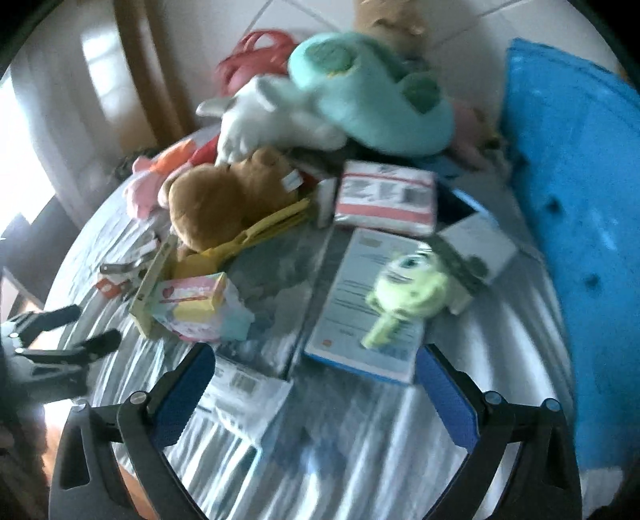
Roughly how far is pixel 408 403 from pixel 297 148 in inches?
12.63

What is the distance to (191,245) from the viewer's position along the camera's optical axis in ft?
0.93

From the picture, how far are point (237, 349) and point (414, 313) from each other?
0.571 ft

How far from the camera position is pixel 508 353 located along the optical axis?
192 mm

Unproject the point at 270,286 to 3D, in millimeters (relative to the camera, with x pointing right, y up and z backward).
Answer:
(-51, -16, -279)

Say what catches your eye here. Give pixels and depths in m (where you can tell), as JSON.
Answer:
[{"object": "green one-eyed toy", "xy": [408, 288], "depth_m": 0.185}, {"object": "blue flat box", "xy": [360, 304], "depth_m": 0.238}, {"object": "blue container", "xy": [580, 200]}]

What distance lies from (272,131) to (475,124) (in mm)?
417

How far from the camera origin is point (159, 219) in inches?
15.06

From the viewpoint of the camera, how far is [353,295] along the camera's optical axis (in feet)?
0.80

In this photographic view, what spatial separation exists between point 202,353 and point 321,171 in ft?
0.89

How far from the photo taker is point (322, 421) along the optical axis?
0.19 metres

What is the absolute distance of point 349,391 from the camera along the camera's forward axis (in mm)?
204

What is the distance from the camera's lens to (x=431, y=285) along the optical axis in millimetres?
175

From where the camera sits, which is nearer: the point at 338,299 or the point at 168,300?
the point at 168,300

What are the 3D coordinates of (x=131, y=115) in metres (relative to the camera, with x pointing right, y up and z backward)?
(-0.724, 0.619, -0.617)

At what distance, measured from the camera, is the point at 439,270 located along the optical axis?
184 millimetres

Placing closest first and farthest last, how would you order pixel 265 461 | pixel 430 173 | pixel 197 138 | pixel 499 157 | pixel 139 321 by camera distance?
pixel 265 461 < pixel 139 321 < pixel 430 173 < pixel 499 157 < pixel 197 138

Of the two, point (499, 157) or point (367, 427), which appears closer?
point (367, 427)
